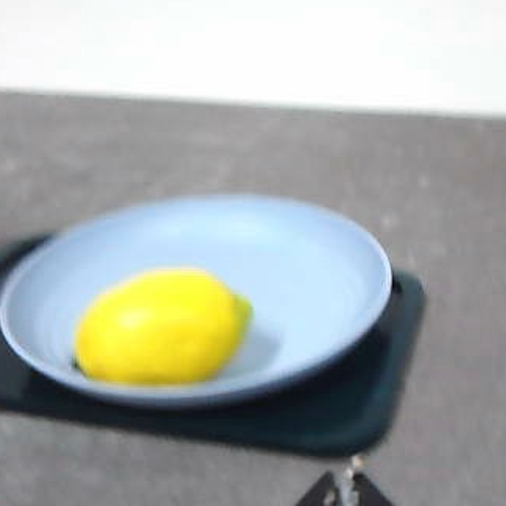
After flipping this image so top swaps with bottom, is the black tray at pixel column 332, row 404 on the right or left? right
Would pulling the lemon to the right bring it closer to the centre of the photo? yes
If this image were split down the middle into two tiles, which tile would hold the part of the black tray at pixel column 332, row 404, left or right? right
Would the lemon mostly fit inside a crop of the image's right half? no
